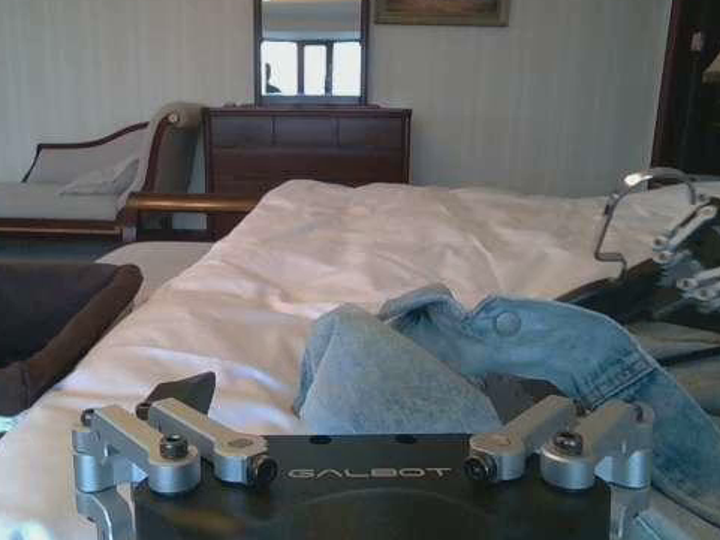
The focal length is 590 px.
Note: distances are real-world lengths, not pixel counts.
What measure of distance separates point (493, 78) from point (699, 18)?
1.166 m

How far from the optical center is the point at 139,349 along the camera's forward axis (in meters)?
0.487

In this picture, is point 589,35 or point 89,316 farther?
point 589,35

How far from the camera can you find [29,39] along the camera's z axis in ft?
11.315

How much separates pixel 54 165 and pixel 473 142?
262.6cm

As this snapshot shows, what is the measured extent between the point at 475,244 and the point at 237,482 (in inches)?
35.93

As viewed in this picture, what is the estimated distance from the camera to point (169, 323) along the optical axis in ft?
1.800

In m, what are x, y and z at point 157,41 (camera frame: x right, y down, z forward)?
(-1.239, -1.404, 3.487)

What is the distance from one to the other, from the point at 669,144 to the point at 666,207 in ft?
7.841

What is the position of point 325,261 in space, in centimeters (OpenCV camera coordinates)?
(-5.2, -1.3, 87.1)

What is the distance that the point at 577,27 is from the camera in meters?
3.573

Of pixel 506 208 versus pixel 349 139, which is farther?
pixel 349 139

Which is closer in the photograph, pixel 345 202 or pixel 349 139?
pixel 345 202

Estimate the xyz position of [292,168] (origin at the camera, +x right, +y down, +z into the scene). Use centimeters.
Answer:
(-37.8, -56.7, 325.7)

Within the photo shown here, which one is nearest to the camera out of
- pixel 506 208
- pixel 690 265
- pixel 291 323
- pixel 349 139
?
pixel 690 265

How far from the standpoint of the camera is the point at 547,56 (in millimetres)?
3608

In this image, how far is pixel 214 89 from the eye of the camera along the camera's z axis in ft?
11.730

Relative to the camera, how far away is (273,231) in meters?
1.094

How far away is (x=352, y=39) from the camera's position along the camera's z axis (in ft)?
11.539

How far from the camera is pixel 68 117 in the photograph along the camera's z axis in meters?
3.580

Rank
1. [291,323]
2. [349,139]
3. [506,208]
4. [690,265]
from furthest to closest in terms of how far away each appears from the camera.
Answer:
[349,139] → [506,208] → [291,323] → [690,265]

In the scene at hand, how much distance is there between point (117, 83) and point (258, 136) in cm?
109.3

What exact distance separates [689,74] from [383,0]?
1.831 metres
